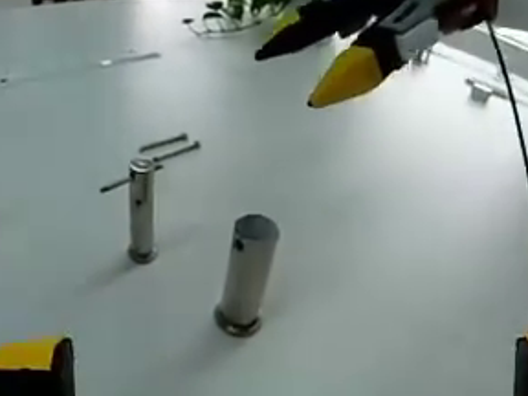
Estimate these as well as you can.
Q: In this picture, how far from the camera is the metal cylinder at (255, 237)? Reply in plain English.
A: It's about 160 millimetres away.
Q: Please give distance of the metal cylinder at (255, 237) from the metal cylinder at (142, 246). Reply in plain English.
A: They're about 89 millimetres apart.
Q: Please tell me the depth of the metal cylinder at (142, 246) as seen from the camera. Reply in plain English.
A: It's roughly 211 millimetres from the lens.
